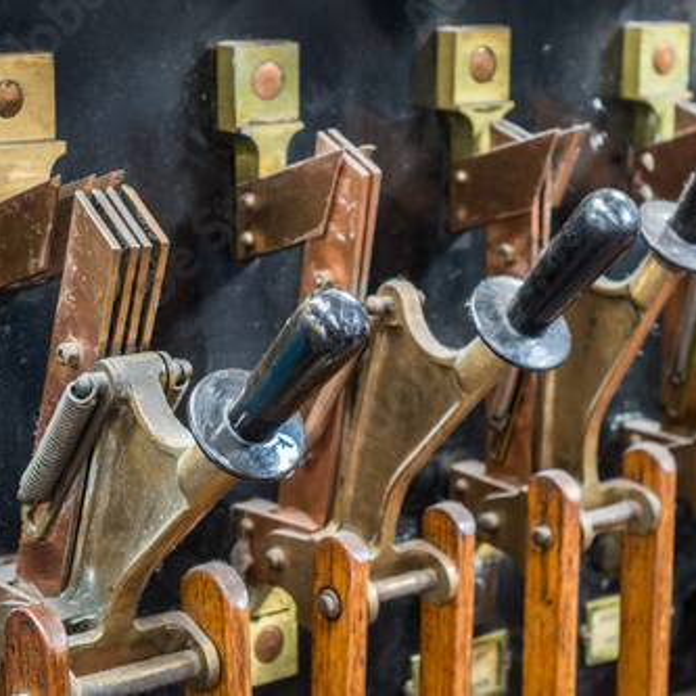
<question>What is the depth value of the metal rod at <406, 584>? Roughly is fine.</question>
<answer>~1.9 m.</answer>
